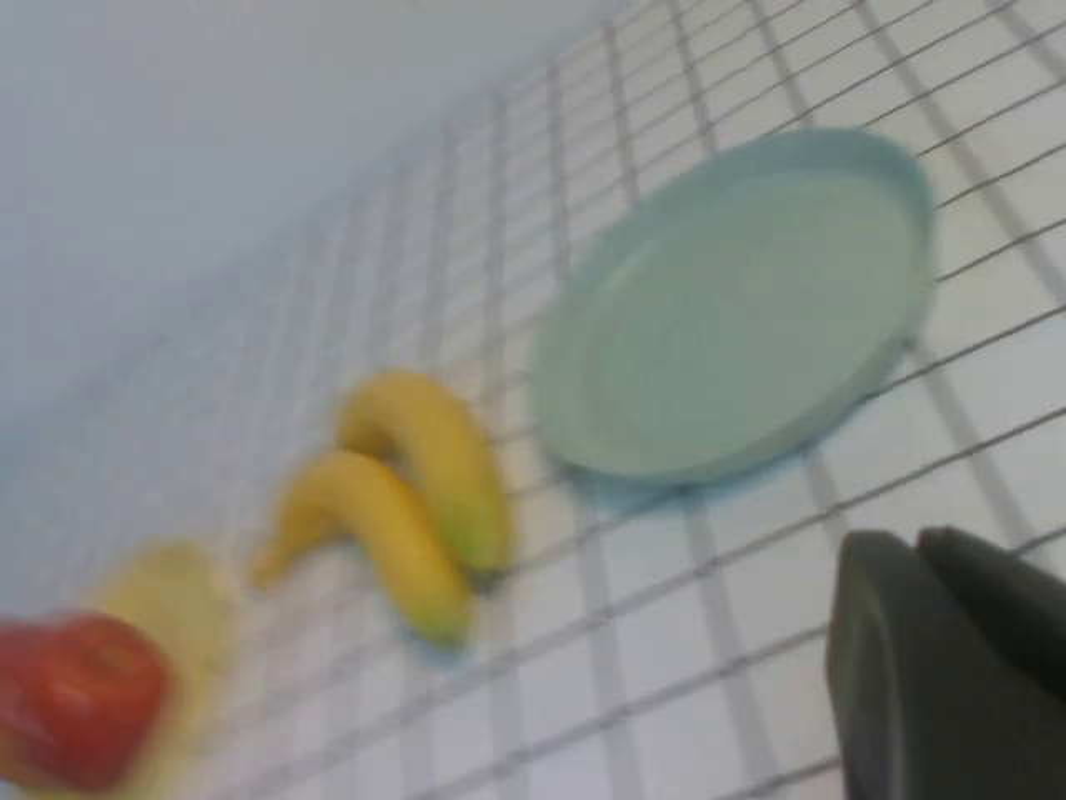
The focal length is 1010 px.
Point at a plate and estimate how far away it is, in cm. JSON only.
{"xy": [723, 324], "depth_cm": 42.5}
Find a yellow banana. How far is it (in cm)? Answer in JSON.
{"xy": [405, 415], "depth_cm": 45.5}
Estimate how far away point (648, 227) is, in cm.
48.9
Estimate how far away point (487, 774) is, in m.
0.360
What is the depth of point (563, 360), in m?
0.466
